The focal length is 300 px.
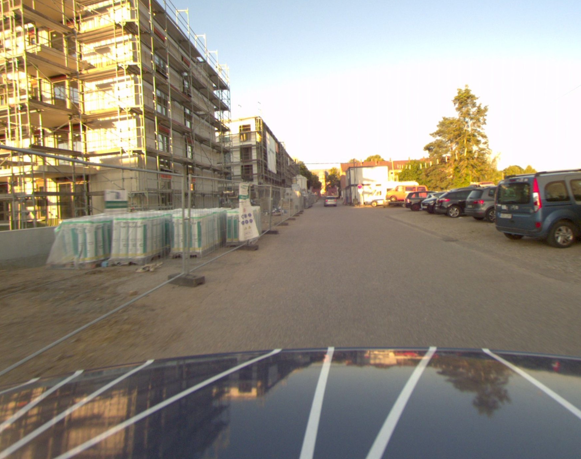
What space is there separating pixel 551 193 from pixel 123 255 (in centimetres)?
1127

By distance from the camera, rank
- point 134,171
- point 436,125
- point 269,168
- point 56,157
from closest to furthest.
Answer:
point 134,171
point 56,157
point 269,168
point 436,125

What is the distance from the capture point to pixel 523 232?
676cm

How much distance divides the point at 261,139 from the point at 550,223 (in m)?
44.0

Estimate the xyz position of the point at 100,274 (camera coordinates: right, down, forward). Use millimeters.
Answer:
(-4191, 960, 7670)

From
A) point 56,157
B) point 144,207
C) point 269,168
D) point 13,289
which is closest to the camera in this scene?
point 13,289

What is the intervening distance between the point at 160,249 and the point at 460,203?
13959 millimetres

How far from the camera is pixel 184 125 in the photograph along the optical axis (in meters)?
21.7

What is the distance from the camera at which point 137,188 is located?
16.6 metres

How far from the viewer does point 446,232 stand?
10905 millimetres

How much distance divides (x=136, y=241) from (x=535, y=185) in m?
9.48

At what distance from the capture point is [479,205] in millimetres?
11767

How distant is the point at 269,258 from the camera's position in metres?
8.46

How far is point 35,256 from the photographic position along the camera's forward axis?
30.5 feet

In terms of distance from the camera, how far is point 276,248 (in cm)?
1000

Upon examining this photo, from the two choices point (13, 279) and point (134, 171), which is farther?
point (134, 171)

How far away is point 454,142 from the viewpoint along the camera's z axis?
4932 centimetres

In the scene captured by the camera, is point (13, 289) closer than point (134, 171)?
Yes

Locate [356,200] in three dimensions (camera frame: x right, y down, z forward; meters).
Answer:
(9.88, -4.30, 42.77)

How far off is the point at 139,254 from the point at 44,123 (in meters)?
14.8

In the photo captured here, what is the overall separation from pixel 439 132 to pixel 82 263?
209 feet

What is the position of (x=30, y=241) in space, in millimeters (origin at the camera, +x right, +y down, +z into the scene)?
(-6781, 235, 9181)

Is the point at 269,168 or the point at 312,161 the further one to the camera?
the point at 269,168
